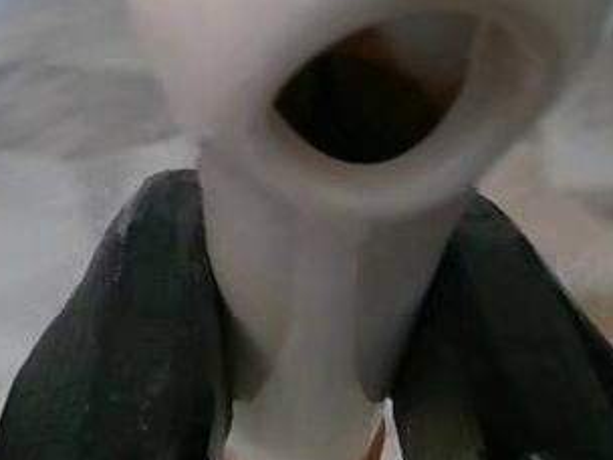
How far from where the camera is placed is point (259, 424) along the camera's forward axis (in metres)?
0.092

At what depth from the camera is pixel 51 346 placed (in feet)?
0.221

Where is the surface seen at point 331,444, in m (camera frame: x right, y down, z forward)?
(0.003, 0.024, 0.097)

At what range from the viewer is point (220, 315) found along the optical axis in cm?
7.6

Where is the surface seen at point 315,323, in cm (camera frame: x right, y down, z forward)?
(0.1, 0.8, 7.3)

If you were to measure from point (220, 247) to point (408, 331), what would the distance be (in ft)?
0.068

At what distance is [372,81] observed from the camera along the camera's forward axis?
6.4cm

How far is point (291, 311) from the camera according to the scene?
0.072m

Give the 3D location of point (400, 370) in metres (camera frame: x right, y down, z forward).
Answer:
(0.009, 0.014, 0.086)

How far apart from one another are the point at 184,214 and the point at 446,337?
2.6 cm

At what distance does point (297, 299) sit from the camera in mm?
71

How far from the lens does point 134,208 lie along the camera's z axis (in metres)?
0.080

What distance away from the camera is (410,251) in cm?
6.7

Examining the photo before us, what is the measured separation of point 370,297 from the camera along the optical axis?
71 millimetres
